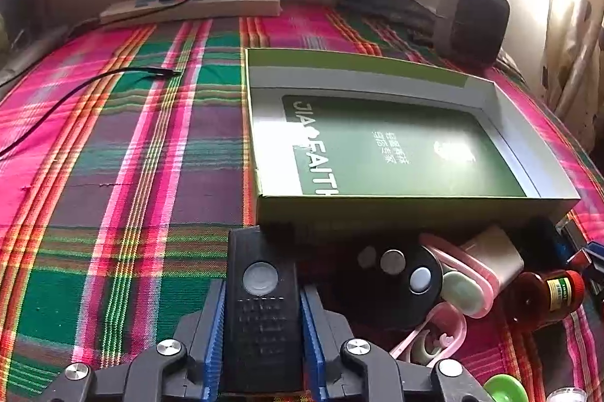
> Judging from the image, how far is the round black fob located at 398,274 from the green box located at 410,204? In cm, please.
3.0 centimetres
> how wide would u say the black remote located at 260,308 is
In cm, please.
2.6 centimetres
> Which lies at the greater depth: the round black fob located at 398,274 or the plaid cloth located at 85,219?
the plaid cloth
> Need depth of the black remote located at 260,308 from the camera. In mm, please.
102 millimetres
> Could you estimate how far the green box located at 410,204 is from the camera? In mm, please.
120 millimetres
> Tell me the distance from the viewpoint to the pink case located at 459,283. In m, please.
0.103 metres
